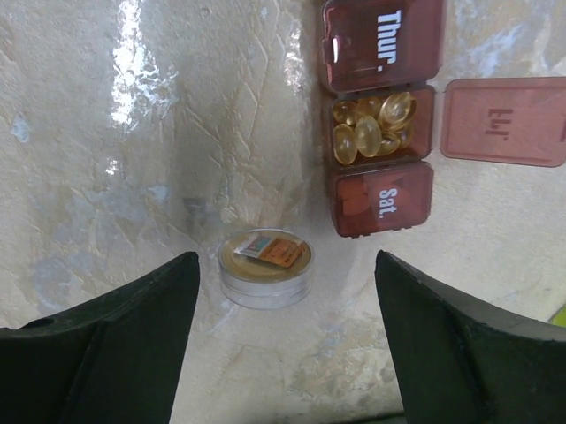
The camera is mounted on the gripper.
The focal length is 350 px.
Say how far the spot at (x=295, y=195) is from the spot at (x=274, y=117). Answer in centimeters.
3.5 cm or so.
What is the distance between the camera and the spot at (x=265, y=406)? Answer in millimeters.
It's roughly 223 mm from the lens.
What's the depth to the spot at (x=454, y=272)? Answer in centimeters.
I'd estimate 18.9 cm.
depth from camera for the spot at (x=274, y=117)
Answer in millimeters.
138 mm, roughly.
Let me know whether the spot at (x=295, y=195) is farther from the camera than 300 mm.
No
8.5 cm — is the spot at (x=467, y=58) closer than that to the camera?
No
